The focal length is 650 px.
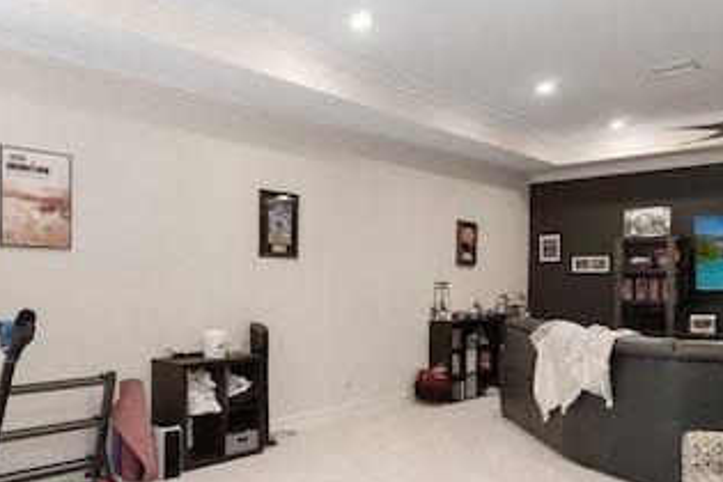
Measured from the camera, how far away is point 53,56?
3.83m

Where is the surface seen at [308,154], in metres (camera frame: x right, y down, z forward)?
(-0.49, -0.72, 5.72)

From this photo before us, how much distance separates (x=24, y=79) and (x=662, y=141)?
21.3 ft

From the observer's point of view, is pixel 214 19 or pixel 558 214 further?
pixel 558 214

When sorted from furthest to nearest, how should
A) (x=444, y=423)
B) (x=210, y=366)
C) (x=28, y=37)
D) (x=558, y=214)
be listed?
(x=558, y=214), (x=444, y=423), (x=210, y=366), (x=28, y=37)

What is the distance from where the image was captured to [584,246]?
8.60 m

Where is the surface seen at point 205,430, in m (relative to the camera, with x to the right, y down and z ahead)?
(-1.12, 1.36, 4.41)

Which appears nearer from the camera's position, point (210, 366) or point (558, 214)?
point (210, 366)

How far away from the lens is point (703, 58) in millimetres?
5556

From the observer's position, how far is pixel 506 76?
5801 millimetres

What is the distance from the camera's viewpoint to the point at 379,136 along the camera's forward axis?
6.44m

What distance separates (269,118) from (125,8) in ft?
6.03

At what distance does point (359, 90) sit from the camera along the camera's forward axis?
529 centimetres

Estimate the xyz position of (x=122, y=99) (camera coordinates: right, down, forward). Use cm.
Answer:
(-159, -92, 425)

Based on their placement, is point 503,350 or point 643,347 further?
point 503,350

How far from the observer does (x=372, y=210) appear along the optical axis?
252 inches

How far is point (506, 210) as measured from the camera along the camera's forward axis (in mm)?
8587

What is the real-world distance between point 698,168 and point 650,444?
15.5 ft

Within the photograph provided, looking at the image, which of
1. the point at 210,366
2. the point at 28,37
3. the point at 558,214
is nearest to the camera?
the point at 28,37

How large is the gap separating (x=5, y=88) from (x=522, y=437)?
4545mm

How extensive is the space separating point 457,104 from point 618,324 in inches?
133

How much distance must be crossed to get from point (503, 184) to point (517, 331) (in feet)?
10.1

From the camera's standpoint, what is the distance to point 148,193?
14.3 ft
